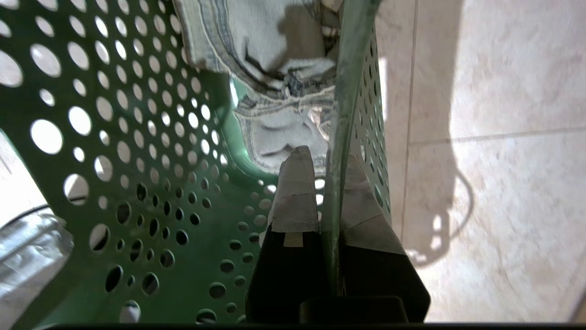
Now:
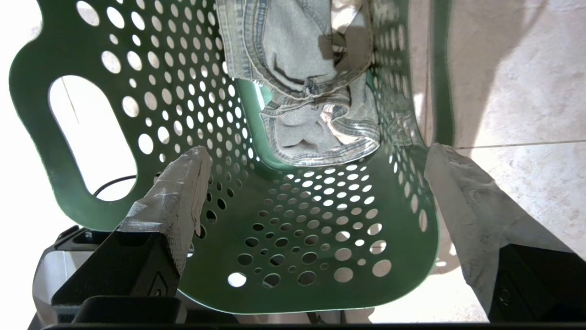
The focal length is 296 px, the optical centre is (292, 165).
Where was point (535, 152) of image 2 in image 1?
[523, 143]
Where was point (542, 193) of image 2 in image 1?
[526, 184]
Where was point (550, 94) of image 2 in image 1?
[545, 80]
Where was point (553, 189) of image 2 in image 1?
[537, 180]
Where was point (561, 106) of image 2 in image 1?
[554, 93]
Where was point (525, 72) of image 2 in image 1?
[521, 55]
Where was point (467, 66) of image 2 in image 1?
[458, 48]
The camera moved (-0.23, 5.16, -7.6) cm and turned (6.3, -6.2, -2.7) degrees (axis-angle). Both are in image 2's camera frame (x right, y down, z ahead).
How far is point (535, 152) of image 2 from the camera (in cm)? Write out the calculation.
In image 1: (523, 143)
Lens distortion: small
Without the rotation = (523, 143) rotated by (-6.3, 6.2, 2.7) degrees = (580, 188)
Shift in x = 580 − 535 = 45 px
Pixels from centre = 580 − 292 = 288 px
Depth = (focal length × move right − pixels from centre × move ahead) ÷ shift = (296 × (-0.23) − 288 × (-7.6)) ÷ 45 = (-68.08 − (-2188.8)) ÷ 45 = 2120.72 ÷ 45 = 47.1 cm
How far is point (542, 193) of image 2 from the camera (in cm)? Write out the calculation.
In image 1: (526, 184)
Lens distortion: small
Without the rotation = (526, 184) rotated by (-6.3, 6.2, 2.7) degrees = (586, 234)
Shift in x = 586 − 542 = 44 px
Pixels from centre = 586 − 292 = 294 px
Depth = (focal length × move right − pixels from centre × move ahead) ÷ shift = (296 × (-0.23) − 294 × (-7.6)) ÷ 44 = (-68.08 − (-2234.4)) ÷ 44 = 2166.32 ÷ 44 = 49.2 cm
